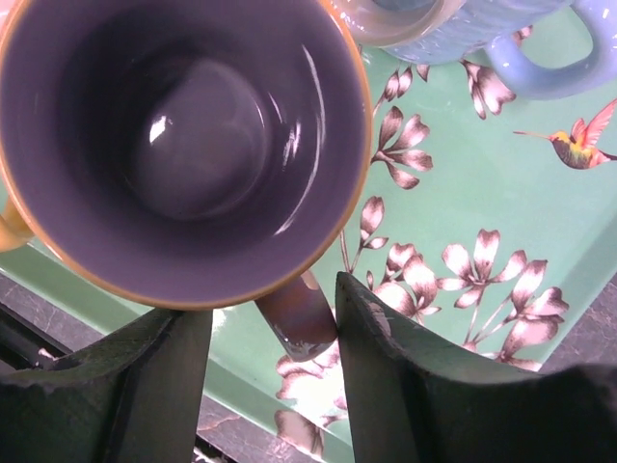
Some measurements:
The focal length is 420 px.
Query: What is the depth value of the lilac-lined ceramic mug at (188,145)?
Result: 0.113 m
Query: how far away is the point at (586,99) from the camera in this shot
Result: 0.262 m
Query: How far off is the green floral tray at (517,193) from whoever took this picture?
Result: 0.261 m
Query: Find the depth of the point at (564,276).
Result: 0.283 m
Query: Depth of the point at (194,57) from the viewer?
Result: 0.106 m
